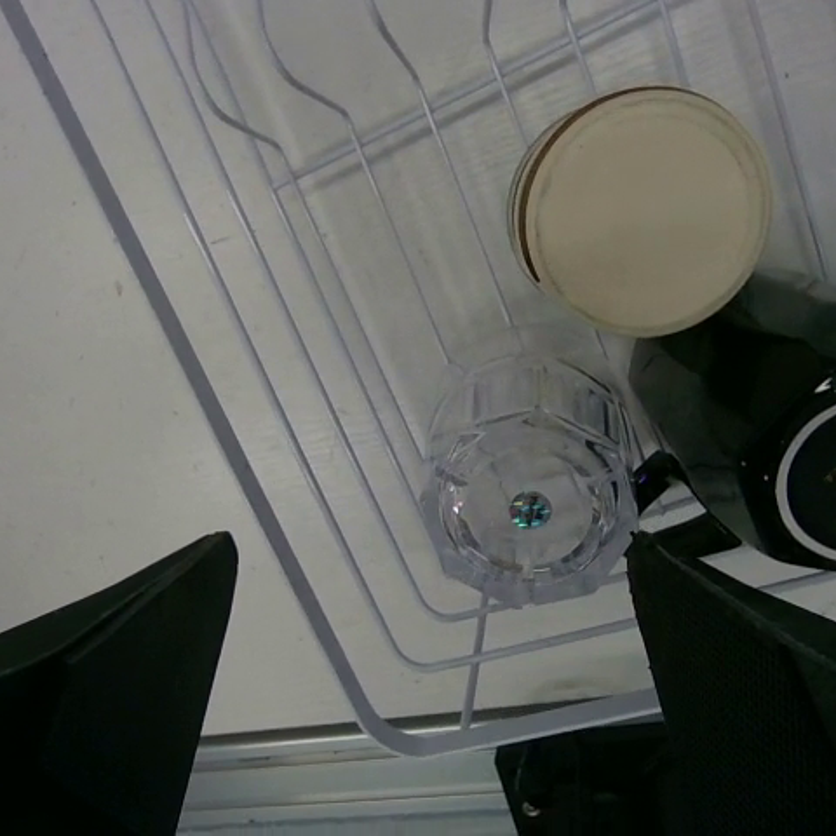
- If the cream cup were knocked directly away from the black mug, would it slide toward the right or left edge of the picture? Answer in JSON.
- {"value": "left"}
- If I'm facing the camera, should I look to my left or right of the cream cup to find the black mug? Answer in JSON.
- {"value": "left"}
